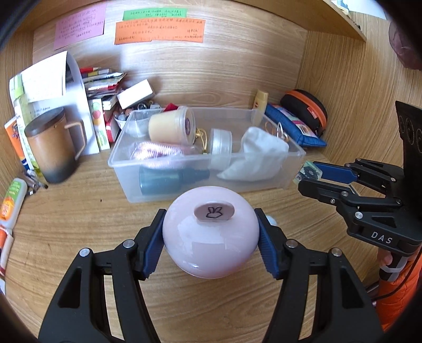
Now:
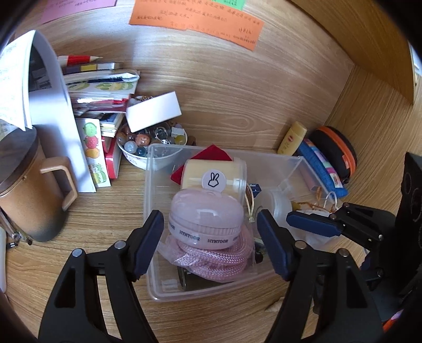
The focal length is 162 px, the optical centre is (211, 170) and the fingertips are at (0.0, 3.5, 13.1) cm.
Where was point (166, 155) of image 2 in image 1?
[144, 118]
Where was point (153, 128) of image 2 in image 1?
[136, 105]
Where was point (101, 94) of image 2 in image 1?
[101, 84]
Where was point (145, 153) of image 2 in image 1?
[129, 118]
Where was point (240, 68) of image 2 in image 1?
[195, 57]
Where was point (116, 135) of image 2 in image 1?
[113, 112]
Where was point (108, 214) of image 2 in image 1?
[106, 162]
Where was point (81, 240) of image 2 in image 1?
[84, 177]
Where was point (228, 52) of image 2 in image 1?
[184, 48]
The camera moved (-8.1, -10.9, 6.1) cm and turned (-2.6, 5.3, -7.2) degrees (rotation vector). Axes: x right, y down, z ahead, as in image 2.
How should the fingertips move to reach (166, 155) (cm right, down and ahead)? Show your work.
Match in image 1: (144, 118)
Lens distortion: too large to triangulate
Depth ≈ 19.9 cm
Right of the camera = (x - centre x) * depth / focal length = (166 - 211) * 19.9 / 162 = -5.5 cm
Down from the camera = (y - centre y) * depth / focal length = (155 - 170) * 19.9 / 162 = -1.8 cm
Offset = (right, down, depth) - fingertips = (-5.5, -1.8, 19.9) - (0.0, 3.5, 13.1) = (-5.5, -5.3, 6.8) cm
If I closed now, would that point be between the fingertips? no
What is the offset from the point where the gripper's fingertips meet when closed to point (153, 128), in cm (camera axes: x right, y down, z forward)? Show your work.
Match in image 1: (136, 105)
Lens distortion: too large to triangulate
Depth ≈ 21.2 cm
Right of the camera ≈ -8.1 cm
Down from the camera ≈ -5.9 cm
Offset = (right, down, depth) - fingertips = (-8.1, -5.9, 21.2) - (0.0, 3.5, 13.1) = (-8.1, -9.4, 8.1) cm
If I closed now, would that point be between the fingertips? no
